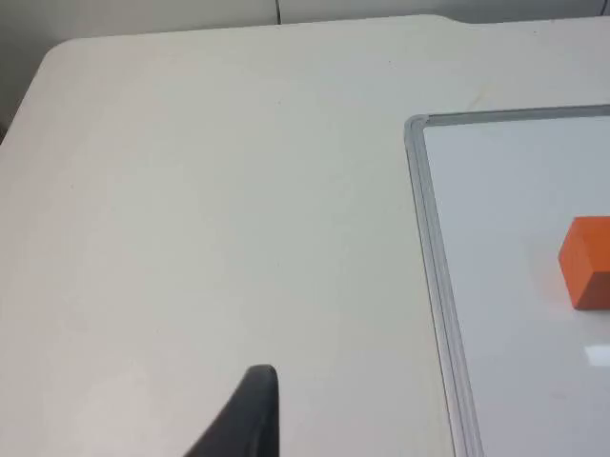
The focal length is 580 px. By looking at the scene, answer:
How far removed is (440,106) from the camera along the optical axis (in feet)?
2.02

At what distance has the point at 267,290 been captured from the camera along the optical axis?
47.4 centimetres

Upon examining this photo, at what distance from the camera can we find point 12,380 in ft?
1.43

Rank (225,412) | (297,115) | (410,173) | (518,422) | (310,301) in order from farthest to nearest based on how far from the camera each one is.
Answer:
(297,115) > (410,173) > (310,301) > (518,422) > (225,412)

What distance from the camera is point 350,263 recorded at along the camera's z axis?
0.49 m

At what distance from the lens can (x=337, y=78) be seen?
66.3 cm

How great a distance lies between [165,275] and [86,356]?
0.288 feet

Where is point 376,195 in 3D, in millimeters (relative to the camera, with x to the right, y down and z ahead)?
(62, -40, 535)

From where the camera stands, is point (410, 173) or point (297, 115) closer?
point (410, 173)

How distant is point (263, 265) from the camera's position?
0.49 metres

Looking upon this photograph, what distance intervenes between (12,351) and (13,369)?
1.6 centimetres

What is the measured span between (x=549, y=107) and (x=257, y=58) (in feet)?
1.09

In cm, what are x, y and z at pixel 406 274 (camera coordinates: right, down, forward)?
(8.0, 2.9, 47.6)

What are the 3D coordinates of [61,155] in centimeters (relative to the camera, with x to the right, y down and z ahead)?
(-25.2, -8.5, 60.0)

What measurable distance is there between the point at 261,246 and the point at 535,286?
8.83 inches

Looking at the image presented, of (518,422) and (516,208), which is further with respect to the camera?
(516,208)

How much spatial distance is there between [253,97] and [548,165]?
314mm

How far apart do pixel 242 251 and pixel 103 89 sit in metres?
0.31

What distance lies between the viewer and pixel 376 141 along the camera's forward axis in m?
0.58

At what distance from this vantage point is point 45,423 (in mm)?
412

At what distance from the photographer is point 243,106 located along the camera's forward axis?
638 millimetres

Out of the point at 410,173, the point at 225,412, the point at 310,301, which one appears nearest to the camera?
the point at 225,412

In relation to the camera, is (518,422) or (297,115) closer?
(518,422)
